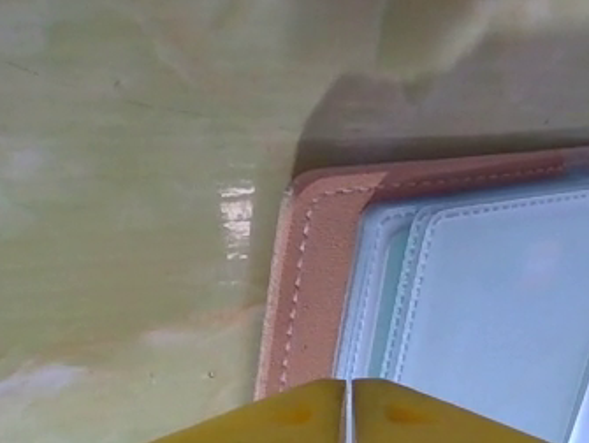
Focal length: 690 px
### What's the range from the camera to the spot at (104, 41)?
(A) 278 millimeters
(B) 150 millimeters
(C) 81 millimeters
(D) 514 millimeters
C

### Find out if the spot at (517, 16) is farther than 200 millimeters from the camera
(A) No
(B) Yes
A

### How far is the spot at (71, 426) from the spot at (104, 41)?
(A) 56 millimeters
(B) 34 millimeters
A

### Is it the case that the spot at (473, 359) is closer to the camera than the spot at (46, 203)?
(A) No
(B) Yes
A

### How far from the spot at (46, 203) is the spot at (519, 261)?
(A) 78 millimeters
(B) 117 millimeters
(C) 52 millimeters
A

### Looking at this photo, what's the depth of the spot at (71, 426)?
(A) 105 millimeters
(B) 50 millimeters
A

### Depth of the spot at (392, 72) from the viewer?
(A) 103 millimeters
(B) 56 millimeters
A

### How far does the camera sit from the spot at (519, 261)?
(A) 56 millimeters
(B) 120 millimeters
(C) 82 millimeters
B

